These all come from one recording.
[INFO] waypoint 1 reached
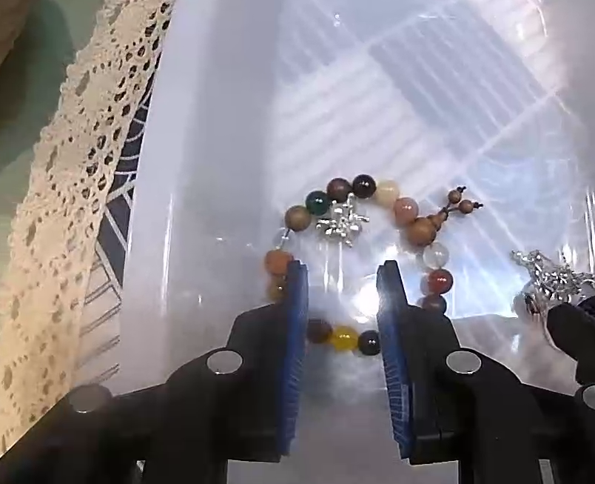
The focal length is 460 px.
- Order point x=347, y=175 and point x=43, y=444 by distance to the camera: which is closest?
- That would be point x=43, y=444.
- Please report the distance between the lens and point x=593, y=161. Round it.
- 19 centimetres, roughly.
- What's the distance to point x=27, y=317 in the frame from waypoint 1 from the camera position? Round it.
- Roughly 16 centimetres from the viewpoint.
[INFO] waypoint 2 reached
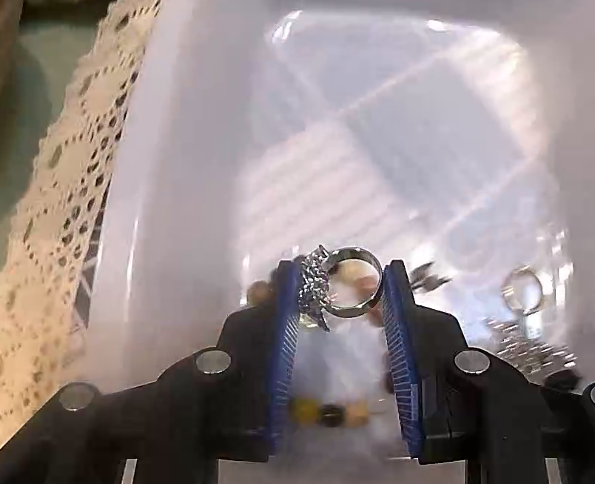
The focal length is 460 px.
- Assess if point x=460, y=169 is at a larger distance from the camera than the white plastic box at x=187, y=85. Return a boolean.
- True
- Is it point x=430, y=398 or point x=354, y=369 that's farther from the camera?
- Point x=354, y=369 is more distant.
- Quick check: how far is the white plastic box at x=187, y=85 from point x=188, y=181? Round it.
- I get 3 centimetres.
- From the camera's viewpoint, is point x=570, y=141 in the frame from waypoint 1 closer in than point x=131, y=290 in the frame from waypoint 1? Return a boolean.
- False
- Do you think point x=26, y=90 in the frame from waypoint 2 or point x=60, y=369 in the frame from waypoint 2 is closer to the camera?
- That would be point x=60, y=369 in the frame from waypoint 2.
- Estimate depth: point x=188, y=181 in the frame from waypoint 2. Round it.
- 15 centimetres from the camera.
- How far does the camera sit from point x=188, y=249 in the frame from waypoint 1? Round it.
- 12 centimetres, roughly.
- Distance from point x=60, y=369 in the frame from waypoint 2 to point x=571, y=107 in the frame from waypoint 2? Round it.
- Best guess: 27 centimetres.
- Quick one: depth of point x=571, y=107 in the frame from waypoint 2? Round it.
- About 20 centimetres.
